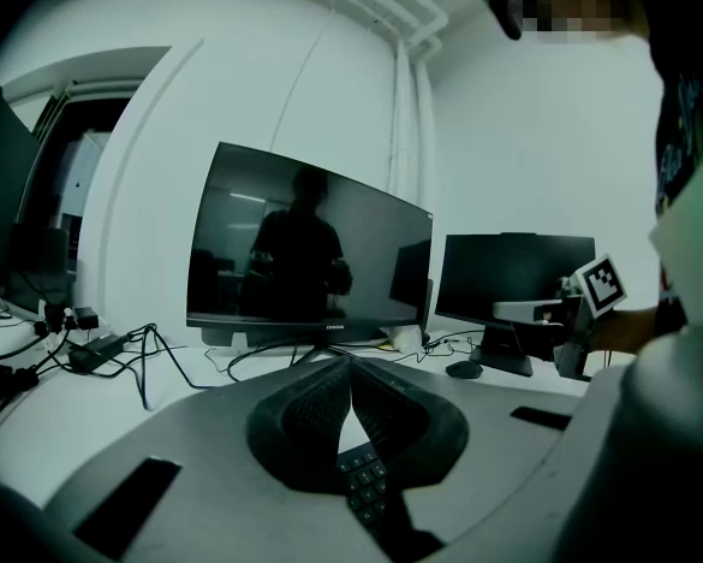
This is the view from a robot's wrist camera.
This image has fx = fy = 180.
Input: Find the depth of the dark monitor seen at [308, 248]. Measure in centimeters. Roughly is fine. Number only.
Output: 36
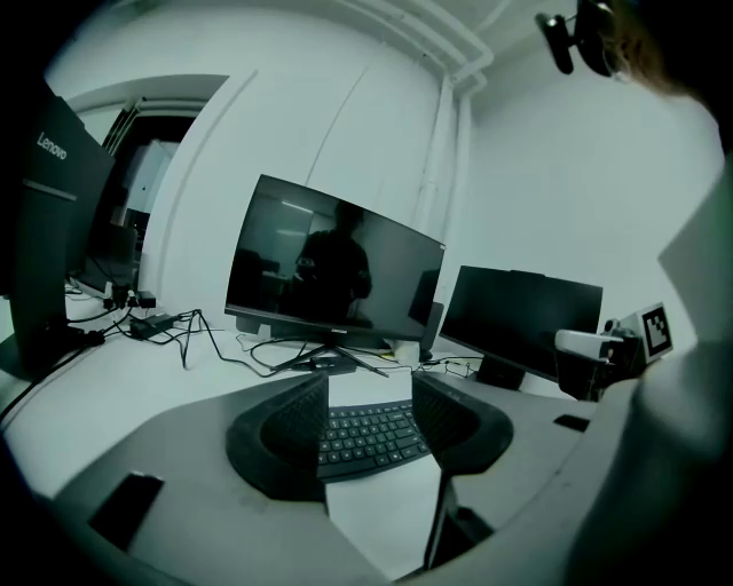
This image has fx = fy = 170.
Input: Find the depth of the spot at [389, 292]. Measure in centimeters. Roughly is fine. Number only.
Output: 52
